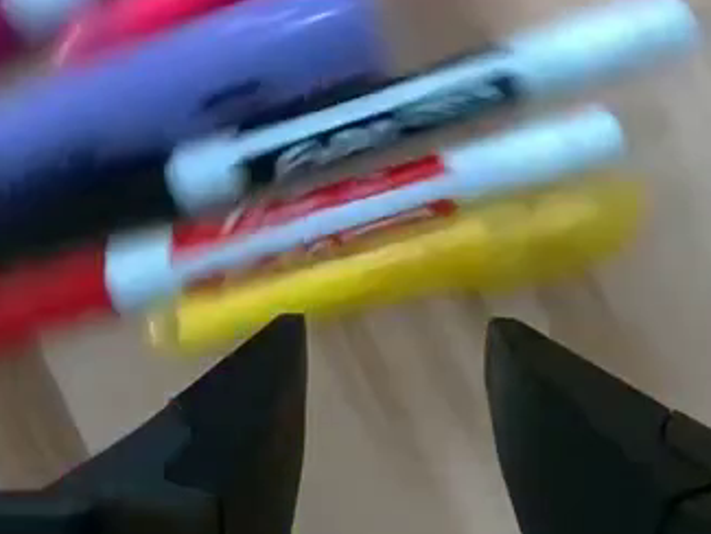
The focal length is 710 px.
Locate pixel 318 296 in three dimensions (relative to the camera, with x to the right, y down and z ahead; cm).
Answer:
(-0.7, 0.5, 12.6)

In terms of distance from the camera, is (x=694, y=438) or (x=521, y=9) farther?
(x=521, y=9)

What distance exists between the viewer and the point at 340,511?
0.448 ft

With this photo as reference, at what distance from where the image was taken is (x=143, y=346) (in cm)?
13.4

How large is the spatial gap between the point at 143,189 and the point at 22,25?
0.036 metres

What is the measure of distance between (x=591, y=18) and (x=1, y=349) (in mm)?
125

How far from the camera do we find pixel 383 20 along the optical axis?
128mm

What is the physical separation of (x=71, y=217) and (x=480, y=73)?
7.6 cm

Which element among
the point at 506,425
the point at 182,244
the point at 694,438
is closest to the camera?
the point at 694,438

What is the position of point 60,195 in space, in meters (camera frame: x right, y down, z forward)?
(-0.051, -0.012, 0.122)

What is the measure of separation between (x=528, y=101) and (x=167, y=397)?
0.086 metres

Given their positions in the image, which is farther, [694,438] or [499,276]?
[499,276]

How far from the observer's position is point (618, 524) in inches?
2.73

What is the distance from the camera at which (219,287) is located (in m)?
0.125

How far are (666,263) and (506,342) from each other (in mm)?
50

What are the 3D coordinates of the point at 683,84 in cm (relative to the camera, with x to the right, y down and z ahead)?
(6.0, -3.3, 12.8)

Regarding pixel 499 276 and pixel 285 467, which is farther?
pixel 499 276

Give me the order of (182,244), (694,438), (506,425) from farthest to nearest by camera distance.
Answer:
(182,244), (506,425), (694,438)

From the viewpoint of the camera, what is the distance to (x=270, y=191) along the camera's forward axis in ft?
0.406

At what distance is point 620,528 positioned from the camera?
69 mm

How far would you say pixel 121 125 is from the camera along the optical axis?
0.117 m

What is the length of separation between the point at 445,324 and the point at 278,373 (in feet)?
0.182

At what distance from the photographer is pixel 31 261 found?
0.127 m
